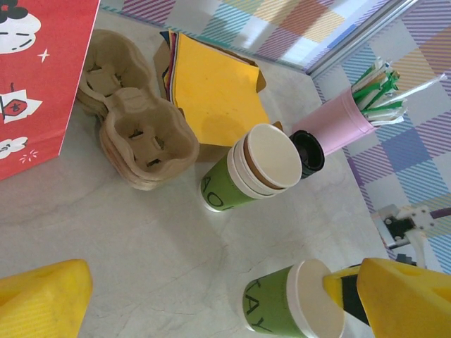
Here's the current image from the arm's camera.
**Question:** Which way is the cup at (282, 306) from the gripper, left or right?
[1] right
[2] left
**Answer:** 1

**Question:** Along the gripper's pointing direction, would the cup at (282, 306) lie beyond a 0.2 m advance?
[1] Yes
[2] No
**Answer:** 2

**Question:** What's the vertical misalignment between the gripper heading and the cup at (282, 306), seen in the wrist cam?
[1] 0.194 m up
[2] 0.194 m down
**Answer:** 2

